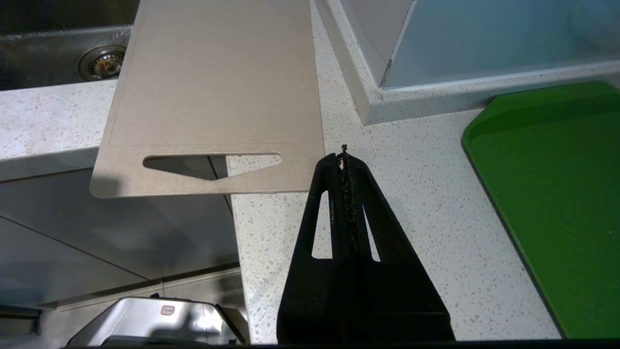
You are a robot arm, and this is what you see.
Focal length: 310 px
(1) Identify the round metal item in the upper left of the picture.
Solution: A sink drain
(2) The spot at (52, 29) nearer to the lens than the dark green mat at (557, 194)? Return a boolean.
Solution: False
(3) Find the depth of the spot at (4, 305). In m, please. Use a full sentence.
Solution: From where the picture was taken, the spot at (4, 305) is about 0.819 meters away.
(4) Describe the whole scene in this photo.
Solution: A black gripper points over a pale speckled countertop in what looks like a kitchen. A beige board with a slot near one end lies across the counter's edge beside a dark sink, and a green board or tray lies on the right. Grey cabinet fronts and a shiny silver object are visible below the counter.
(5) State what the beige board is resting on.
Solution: The beige board is resting on the speckled countertop, beside the sink.
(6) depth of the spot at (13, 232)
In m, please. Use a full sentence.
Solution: The camera is separated from the spot at (13, 232) by 0.488 meters.
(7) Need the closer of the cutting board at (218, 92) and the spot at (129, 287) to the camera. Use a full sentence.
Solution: Measured from the camera, the closer of the cutting board at (218, 92) and the spot at (129, 287) is the cutting board at (218, 92).
